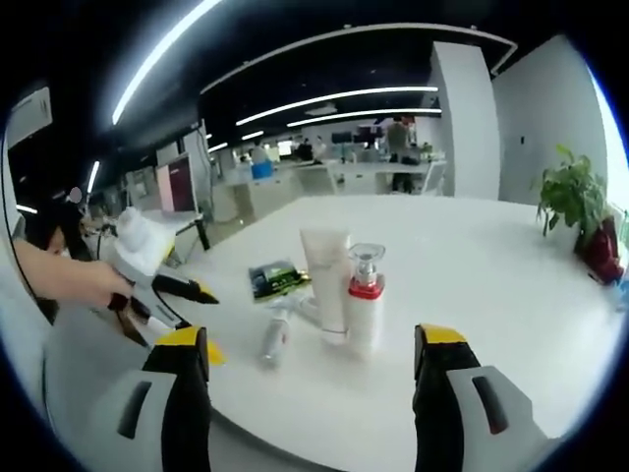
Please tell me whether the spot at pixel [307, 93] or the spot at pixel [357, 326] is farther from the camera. the spot at pixel [307, 93]
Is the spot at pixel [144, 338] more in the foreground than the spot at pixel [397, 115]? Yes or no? yes
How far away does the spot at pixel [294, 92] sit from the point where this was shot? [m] ~3.63 m
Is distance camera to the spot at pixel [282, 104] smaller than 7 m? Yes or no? yes
